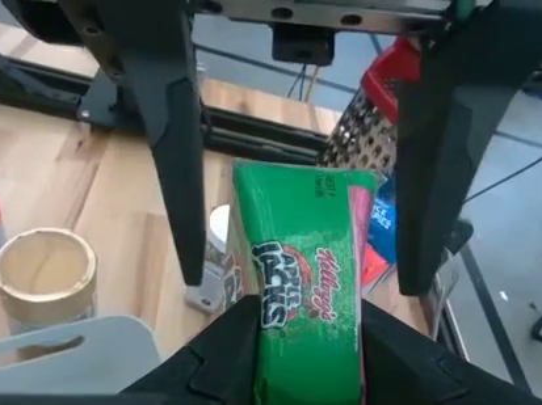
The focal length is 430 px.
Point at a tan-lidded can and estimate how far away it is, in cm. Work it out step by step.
Position in the image: (46, 260)
Edge pixels: (36, 230), (58, 324)
Size in pixels = sqrt((58 - 36)^2 + (324 - 230)^2) = 97 px
True size ≈ 6.3 cm
Depth = focal length * true size / size in pixels = 430 * 6.3 / 97 = 27.9 cm
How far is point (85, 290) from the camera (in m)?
0.267
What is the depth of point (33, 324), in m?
0.263
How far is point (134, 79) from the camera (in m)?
0.104
